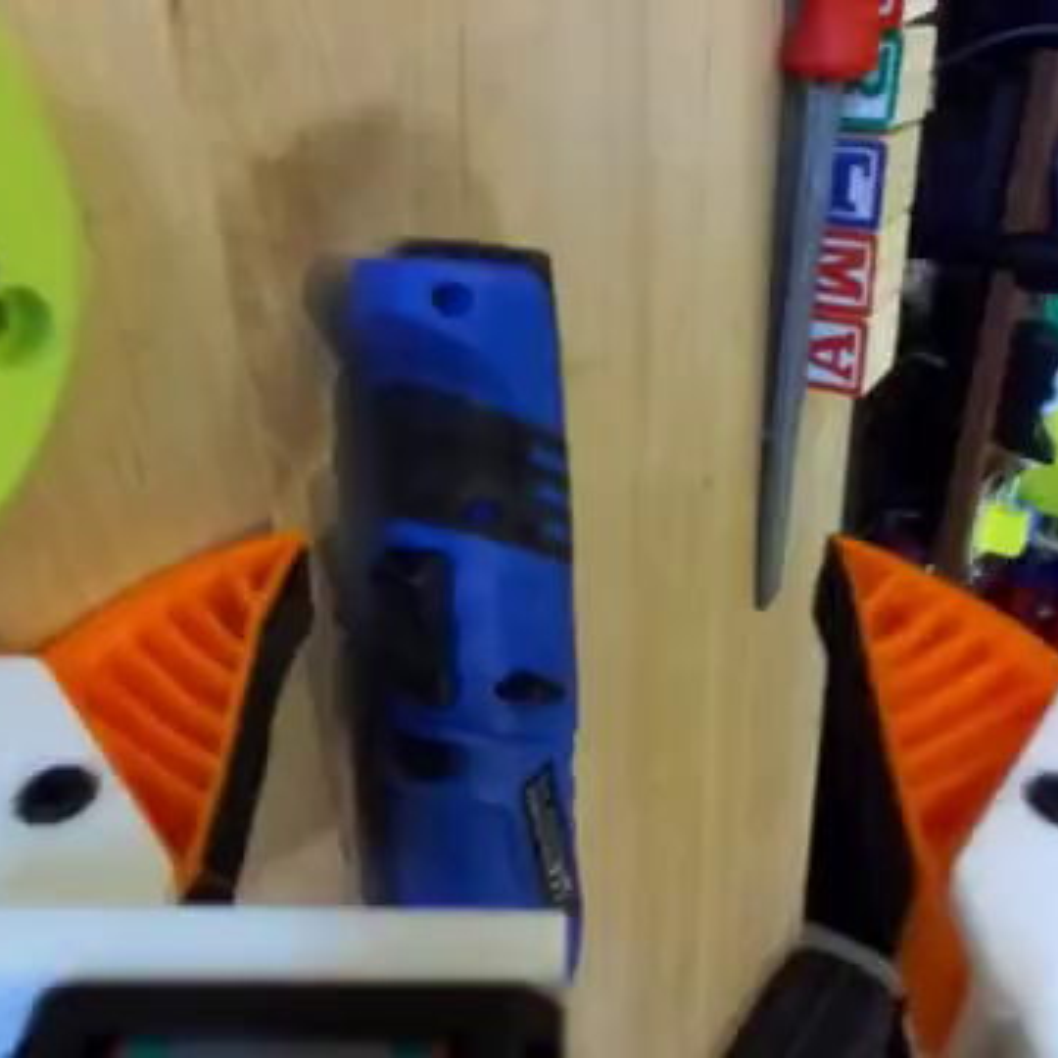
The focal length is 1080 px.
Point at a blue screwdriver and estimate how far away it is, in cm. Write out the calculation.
Location: (454, 592)
Edge pixels: (335, 607), (570, 599)
Size in pixels = sqrt((570 - 335)**2 + (607 - 599)**2) = 235 px
Real size ~ 4.9 cm
Depth = focal length * real size / size in pixels = 1080 * 4.9 / 235 = 22.5 cm
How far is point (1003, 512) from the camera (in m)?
1.346
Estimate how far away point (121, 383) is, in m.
0.170
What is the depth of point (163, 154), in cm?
16.6
